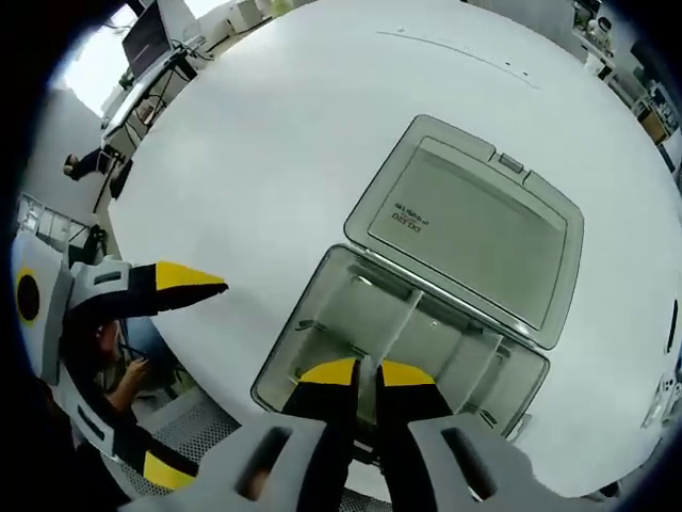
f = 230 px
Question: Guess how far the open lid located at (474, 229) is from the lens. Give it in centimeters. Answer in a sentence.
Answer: The open lid located at (474, 229) appears at a camera distance of 14.0 centimeters.

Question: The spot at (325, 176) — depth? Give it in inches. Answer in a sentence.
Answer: Seen from the camera, the spot at (325, 176) lies at a depth of 7.4 inches.

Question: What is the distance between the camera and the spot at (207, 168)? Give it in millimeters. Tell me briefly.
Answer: The depth of the spot at (207, 168) is 216 millimeters.

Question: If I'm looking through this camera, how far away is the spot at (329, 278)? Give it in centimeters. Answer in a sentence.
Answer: In camera coordinates, the spot at (329, 278) has a depth of 13.6 centimeters.

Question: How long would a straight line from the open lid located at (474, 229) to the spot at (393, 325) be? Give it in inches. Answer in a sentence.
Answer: The real-world distance between the open lid located at (474, 229) and the spot at (393, 325) is approximately 3.5 inches.

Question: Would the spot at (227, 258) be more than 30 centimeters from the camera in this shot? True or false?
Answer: false

